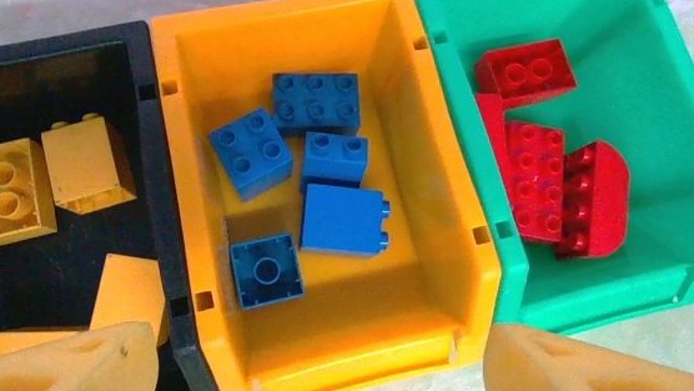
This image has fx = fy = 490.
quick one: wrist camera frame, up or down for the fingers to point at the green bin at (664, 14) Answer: up
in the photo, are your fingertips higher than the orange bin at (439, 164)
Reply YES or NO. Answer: NO
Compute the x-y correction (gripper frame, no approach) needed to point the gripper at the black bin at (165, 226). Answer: left by 6.1cm / down by 4.3cm
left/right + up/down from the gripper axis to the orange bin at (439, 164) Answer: right by 5.1cm / down by 3.1cm
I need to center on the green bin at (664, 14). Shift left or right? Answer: right
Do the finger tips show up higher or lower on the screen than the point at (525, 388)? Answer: higher
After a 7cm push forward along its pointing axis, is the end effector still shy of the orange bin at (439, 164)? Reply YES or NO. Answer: YES
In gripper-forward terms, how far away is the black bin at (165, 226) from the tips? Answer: about 8.6cm
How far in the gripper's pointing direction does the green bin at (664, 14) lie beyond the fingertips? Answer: about 17.3cm
